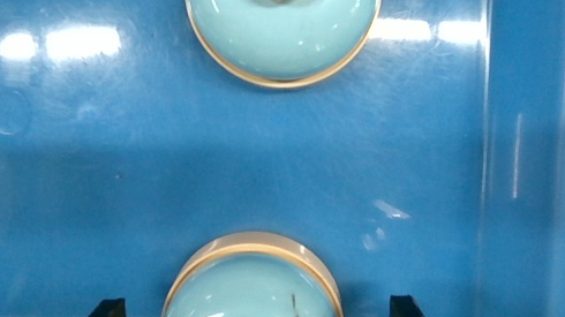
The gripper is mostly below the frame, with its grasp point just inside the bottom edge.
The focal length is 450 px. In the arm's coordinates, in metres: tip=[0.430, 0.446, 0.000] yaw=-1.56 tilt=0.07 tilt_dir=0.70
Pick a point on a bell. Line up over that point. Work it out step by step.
Bell: at (250, 308)
Spot straight below the gripper: (258, 304)
Error right in the picture ≈ 0.001 m
Error up in the picture ≈ 0.014 m
Picture right, in the arm's axes = (cos(yaw), sin(yaw)) = (cos(-1.56), sin(-1.56)) = (0.011, -1.000)
Picture up, in the arm's axes = (-sin(yaw), cos(yaw)) = (1.000, 0.011)
Move = error right × picture right + error up × picture up = 0.001 × (0.011, -1.000) + 0.014 × (1.000, 0.011) = (0.014, -0.001) m
Goal = tip + move = (0.430, 0.446) + (0.014, -0.001) = (0.444, 0.445) m
Distance to move = √(0.014² + (-0.001)²) = 0.014 m
Already lined up (within 0.02 m)? 0.014 < 0.02, so yes
